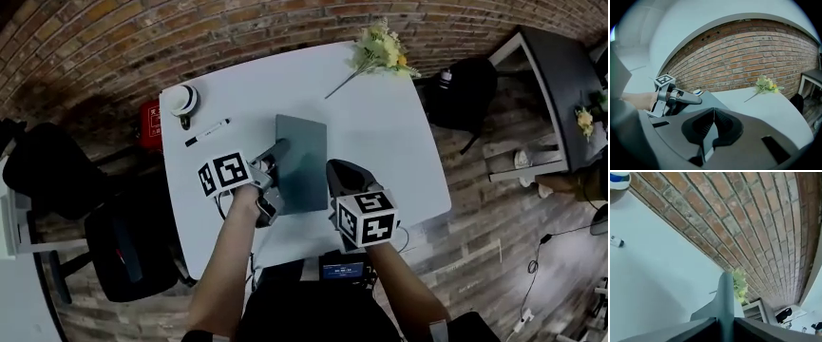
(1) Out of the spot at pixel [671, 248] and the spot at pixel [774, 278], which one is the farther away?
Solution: The spot at pixel [774, 278]
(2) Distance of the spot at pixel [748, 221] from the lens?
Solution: 0.505 m
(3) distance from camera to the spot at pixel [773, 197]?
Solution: 0.423 m
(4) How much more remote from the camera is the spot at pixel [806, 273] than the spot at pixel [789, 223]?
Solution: 0.509 m
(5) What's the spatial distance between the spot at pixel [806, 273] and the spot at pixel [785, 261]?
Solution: 0.595 m
